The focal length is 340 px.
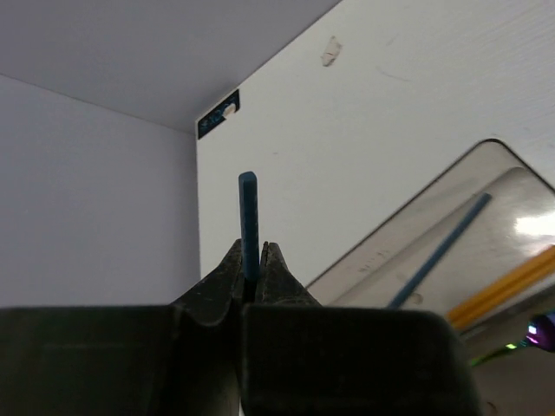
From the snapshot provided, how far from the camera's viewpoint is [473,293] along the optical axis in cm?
22.8

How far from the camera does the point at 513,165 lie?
221 millimetres

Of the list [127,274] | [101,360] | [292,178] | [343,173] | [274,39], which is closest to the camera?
[101,360]

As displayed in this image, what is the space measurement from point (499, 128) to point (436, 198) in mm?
61

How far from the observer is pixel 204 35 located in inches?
15.26

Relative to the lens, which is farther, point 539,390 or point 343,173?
point 343,173

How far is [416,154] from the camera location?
27.2 cm

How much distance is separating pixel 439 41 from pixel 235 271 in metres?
0.27

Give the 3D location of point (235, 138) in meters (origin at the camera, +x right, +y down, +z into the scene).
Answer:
(-0.048, -0.100, 0.464)

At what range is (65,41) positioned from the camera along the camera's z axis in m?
0.38

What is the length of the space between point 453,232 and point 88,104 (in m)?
0.49

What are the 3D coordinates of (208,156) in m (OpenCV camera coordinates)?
(-0.093, -0.082, 0.509)

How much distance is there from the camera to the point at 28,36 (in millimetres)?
369

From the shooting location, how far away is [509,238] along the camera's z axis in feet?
0.71

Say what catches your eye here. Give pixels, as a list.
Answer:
- thin blue chopstick [249, 212]

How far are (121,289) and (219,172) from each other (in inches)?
8.03

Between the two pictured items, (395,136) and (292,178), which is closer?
(395,136)

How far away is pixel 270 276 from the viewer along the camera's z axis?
0.10m
